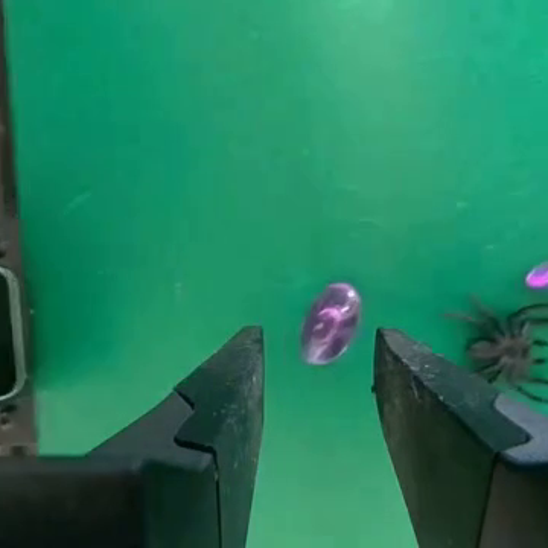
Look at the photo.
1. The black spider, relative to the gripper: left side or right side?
Right.
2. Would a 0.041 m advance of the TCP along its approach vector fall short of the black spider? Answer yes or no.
No.
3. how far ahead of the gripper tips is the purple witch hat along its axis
~0.028 m.
